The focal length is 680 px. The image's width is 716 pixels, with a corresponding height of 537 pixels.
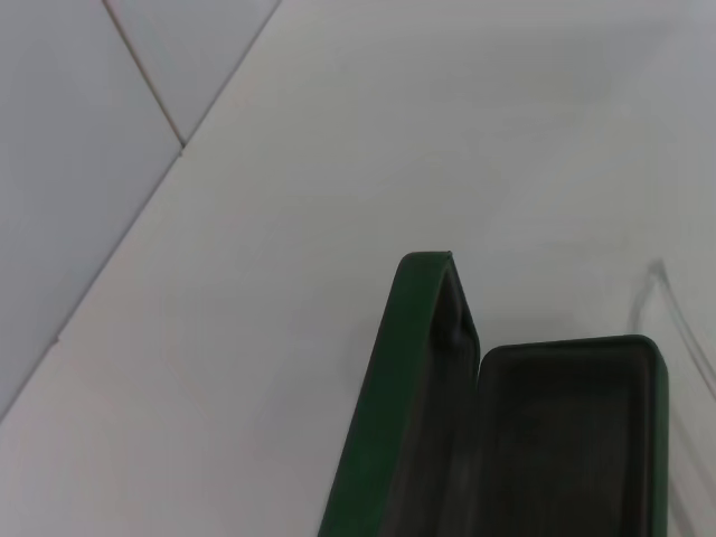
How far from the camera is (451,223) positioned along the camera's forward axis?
0.323 meters

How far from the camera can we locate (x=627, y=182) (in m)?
0.314

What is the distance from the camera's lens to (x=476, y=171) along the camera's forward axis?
13.40 inches

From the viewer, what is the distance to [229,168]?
1.263 ft

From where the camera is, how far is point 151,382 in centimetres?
30.5

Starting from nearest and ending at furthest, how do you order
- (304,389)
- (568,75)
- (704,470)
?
(704,470) → (304,389) → (568,75)

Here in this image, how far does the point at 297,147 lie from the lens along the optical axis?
0.384 metres

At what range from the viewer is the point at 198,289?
1.094 ft

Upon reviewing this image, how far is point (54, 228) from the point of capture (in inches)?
12.63

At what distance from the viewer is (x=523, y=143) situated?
345mm

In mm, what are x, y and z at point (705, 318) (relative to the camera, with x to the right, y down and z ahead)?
(136, 18, 263)

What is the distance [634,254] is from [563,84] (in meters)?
0.121

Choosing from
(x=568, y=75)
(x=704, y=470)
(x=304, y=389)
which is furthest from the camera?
(x=568, y=75)

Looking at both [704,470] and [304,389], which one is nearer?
[704,470]

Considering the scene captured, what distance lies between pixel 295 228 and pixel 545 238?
0.121m

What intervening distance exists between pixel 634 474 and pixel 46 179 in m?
0.270

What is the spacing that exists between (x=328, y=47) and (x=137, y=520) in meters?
0.304

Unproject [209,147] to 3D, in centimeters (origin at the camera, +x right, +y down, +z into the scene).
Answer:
(-8.2, -7.3, 40.1)

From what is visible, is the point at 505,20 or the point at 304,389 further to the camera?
the point at 505,20

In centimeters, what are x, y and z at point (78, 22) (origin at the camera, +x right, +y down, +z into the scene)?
(-12.6, -11.6, 32.0)

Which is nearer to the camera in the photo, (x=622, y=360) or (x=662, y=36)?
(x=622, y=360)

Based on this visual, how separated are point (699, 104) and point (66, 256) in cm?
31.5

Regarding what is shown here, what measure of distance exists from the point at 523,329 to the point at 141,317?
17.9cm
